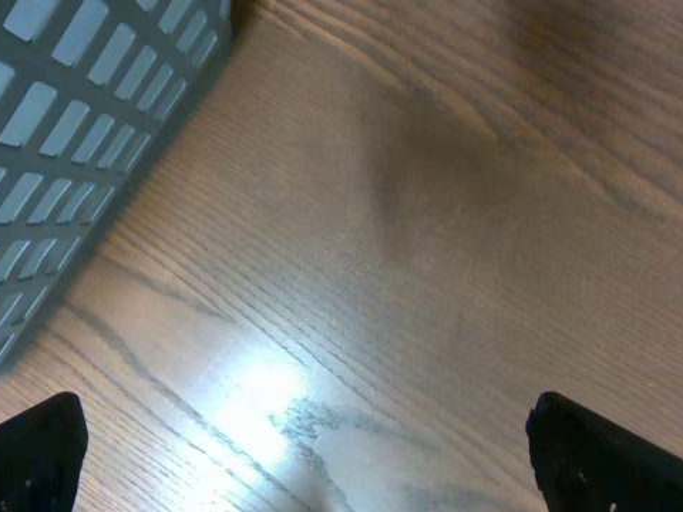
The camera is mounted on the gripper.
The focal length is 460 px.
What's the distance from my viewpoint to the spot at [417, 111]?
About 293 mm.
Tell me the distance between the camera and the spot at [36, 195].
About 193 mm.
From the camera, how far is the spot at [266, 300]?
About 298 mm.
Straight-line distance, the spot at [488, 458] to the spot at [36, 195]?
About 287 mm.
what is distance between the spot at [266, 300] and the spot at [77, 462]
About 206 mm.
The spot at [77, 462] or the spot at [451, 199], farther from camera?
The spot at [451, 199].
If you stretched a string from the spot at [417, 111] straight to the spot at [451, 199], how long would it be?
About 59 mm.
